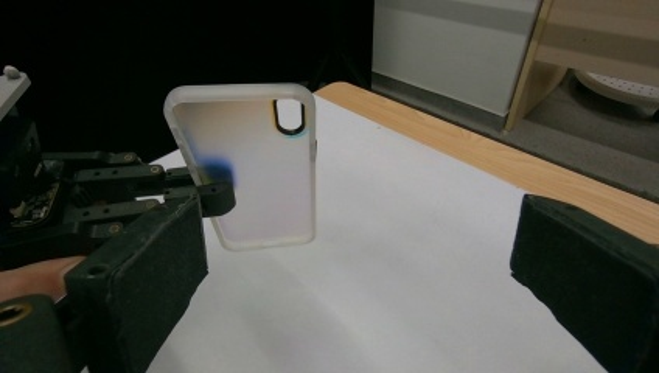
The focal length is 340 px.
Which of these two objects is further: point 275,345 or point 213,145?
point 275,345

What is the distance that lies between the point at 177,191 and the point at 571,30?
1.414 m

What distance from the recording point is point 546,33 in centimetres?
119.9

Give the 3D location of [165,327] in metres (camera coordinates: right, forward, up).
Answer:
(-0.035, 0.073, -0.031)

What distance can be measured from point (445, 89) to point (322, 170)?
1.360 metres

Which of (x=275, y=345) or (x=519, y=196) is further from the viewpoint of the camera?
(x=519, y=196)

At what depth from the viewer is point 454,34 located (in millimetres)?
1418

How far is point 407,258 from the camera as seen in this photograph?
1.108 ft

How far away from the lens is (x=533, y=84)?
4.690 feet

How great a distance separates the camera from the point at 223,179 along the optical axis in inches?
8.31

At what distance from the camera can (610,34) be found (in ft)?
3.529

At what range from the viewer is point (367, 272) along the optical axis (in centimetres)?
33.1

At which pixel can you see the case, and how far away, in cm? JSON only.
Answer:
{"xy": [257, 176], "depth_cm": 21.3}

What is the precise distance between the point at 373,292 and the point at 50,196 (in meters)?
0.252

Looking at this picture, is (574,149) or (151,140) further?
(574,149)

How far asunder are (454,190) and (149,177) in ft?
1.063

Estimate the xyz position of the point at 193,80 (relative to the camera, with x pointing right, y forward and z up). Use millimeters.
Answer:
(-505, 1257, 395)

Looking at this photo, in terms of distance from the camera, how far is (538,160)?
0.456 m
